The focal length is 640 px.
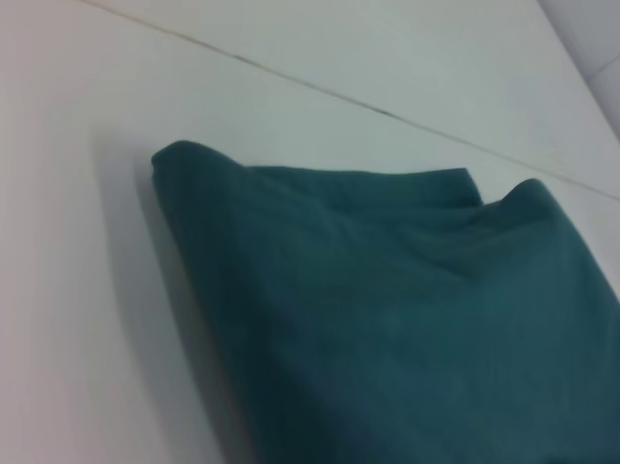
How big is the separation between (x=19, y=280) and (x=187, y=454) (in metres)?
0.071

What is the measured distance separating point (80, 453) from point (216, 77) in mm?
187

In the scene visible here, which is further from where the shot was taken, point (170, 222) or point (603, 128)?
point (603, 128)

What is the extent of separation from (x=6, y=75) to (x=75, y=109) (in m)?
0.025

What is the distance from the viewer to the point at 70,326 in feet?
0.623

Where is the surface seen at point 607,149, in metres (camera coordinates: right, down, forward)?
(0.315, -0.087, 0.698)

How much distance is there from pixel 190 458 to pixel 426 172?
0.238m

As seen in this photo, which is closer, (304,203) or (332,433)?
(332,433)

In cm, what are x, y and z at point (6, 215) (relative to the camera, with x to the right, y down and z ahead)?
(-9.2, -0.5, 19.5)

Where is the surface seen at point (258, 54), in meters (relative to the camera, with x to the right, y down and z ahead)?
(-0.027, -0.093, 0.340)

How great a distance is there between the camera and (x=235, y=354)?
0.687 ft

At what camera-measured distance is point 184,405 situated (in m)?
0.201

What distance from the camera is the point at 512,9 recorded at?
74.7cm

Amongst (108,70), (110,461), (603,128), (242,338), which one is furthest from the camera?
(603,128)

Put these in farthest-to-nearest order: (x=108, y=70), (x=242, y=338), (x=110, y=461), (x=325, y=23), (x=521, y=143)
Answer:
(x=521, y=143)
(x=325, y=23)
(x=108, y=70)
(x=242, y=338)
(x=110, y=461)

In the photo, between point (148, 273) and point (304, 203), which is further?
point (304, 203)

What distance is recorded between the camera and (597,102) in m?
0.788

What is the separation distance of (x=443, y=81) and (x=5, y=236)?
0.376 meters

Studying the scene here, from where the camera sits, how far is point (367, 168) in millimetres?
350

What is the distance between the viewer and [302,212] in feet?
0.848

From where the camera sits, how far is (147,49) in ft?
0.923

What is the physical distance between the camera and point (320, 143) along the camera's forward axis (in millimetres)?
333

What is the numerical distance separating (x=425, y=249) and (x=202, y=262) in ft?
0.405
